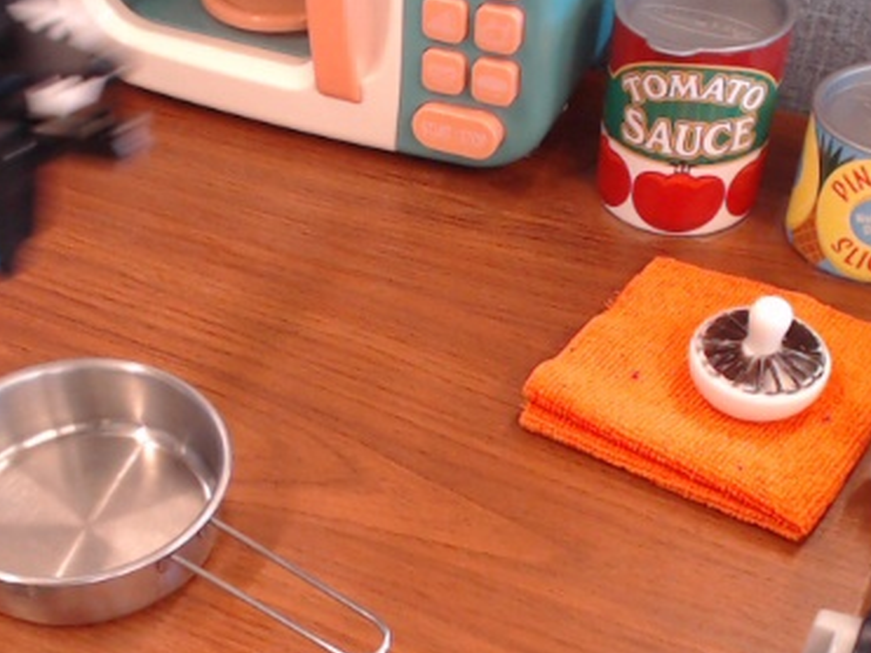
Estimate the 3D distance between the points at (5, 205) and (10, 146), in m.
0.02
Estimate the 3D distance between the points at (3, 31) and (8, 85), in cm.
1.4
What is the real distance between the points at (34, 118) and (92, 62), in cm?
2.5
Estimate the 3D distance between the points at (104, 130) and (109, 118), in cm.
0.3
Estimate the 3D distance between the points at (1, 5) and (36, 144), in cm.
3.6
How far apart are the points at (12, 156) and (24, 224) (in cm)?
2.4
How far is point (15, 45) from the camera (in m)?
0.37
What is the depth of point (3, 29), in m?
0.37
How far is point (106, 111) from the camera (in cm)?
37.2
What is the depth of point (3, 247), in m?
0.40
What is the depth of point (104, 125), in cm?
37.6
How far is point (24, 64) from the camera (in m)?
0.36
